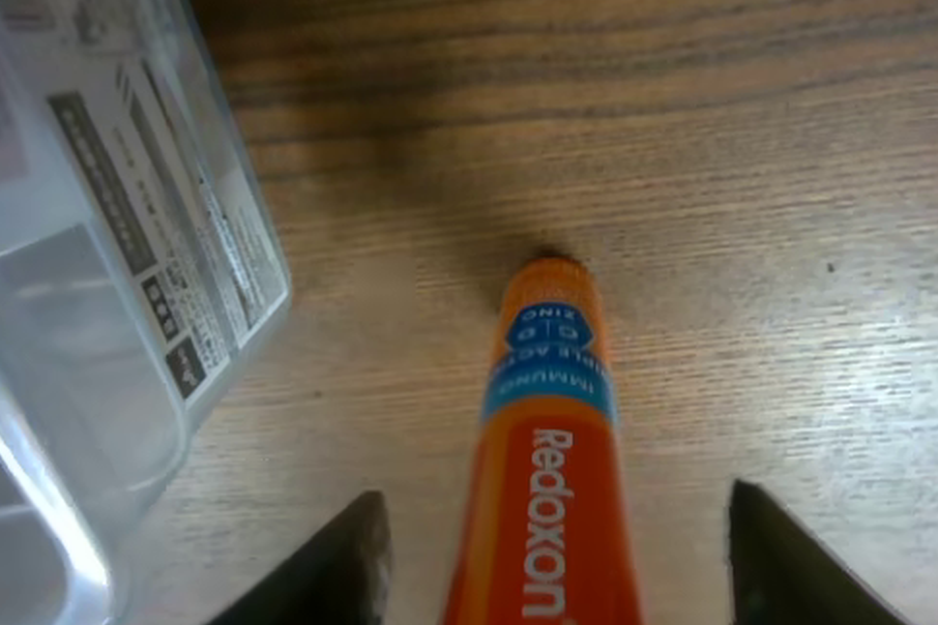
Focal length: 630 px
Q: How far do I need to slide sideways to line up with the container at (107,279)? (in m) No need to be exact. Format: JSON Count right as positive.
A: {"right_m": -0.07}
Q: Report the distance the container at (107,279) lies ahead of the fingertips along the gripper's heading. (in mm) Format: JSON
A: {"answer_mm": 20}
